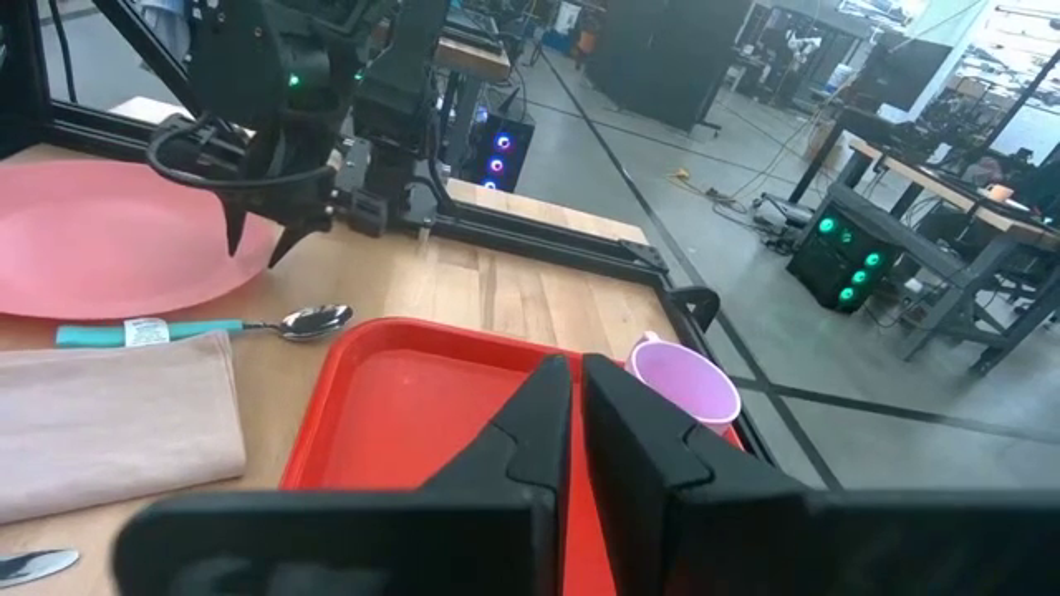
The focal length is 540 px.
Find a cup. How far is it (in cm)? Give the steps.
Pixel: (668, 366)
Endpoints: (637, 344), (737, 414)
Size in pixels = √((737 - 637)² + (414 - 344)²) = 122 px
Physical size ≈ 8.7 cm
Distance = focal length · physical size / size in pixels = 540 · 8.7 / 122 = 38.5 cm
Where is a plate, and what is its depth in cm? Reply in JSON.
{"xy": [111, 234], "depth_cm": 47.0}
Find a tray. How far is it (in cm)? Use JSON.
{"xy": [421, 378], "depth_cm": 44.4}
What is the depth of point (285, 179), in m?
0.377
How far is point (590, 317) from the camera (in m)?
0.611
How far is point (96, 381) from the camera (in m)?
0.340
